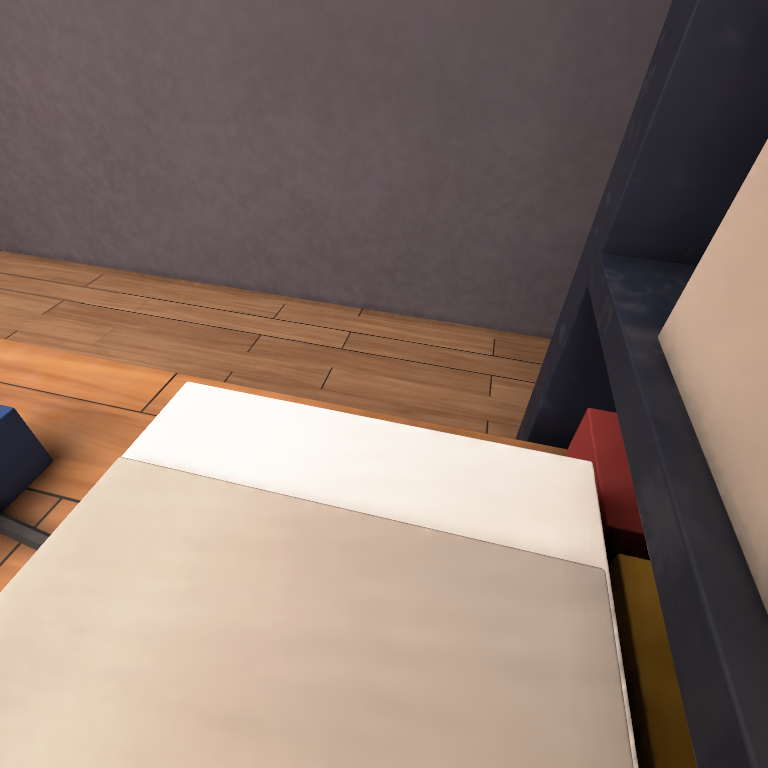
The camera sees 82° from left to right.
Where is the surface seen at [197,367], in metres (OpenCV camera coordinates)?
(-0.741, -0.066, 1.738)

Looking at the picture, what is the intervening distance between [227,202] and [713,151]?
76.62 inches

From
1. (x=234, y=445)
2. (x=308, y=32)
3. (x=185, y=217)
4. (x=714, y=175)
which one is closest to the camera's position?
(x=234, y=445)

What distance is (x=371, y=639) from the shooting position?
200 mm

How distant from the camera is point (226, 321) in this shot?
78.03 inches

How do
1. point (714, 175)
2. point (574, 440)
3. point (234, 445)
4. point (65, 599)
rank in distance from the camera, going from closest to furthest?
point (65, 599), point (234, 445), point (714, 175), point (574, 440)

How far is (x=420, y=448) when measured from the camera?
29.5 cm

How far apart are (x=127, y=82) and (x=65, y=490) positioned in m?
1.897

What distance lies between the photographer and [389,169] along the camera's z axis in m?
1.663

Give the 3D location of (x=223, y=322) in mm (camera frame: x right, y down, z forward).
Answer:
(-724, -278, 1975)

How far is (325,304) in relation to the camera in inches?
83.39

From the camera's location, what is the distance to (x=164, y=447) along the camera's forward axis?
287mm

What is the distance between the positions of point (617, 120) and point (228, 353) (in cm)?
162.0

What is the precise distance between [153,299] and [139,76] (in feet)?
2.939

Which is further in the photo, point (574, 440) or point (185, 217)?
point (185, 217)

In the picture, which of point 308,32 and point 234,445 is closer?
point 234,445

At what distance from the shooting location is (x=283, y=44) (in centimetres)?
148.2

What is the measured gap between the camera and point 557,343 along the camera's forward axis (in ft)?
1.517

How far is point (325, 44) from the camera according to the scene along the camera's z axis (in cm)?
145.5

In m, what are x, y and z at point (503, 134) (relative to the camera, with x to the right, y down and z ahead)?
(0.410, -0.857, 1.503)

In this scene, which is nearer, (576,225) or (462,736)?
(462,736)

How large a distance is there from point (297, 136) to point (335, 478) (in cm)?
173.7

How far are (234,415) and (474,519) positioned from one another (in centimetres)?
17.8
